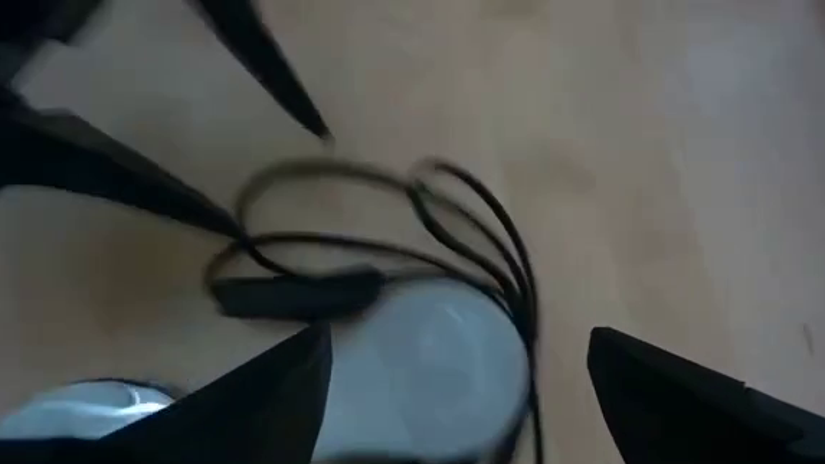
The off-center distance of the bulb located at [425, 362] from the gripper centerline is 0.6 cm to the left.
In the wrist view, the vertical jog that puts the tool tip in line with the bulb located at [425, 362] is 4.9 cm down.
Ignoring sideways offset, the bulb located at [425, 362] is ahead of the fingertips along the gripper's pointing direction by 6.7 cm.
